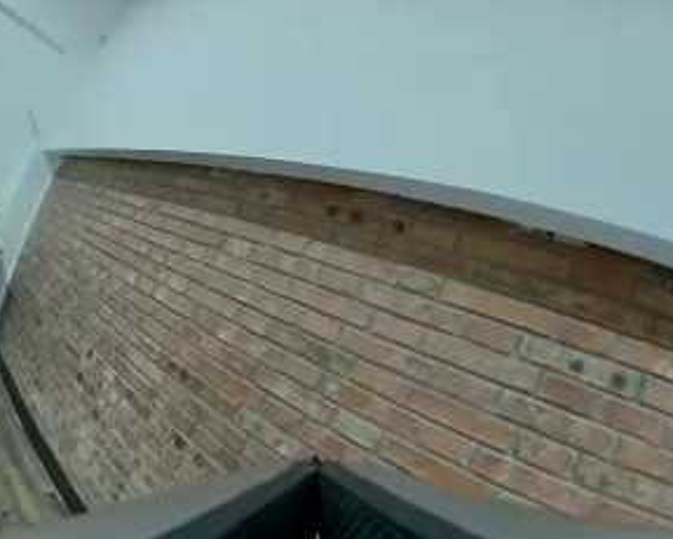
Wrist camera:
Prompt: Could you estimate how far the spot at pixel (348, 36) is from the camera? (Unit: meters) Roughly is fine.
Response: Relative to the camera, the spot at pixel (348, 36) sits at a depth of 0.91 meters.

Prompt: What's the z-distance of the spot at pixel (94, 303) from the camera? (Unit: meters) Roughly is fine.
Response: Judging by eye, the spot at pixel (94, 303) is 1.26 meters from the camera.

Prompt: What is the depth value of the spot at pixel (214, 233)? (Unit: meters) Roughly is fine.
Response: From where the picture was taken, the spot at pixel (214, 233) is about 1.07 meters away.

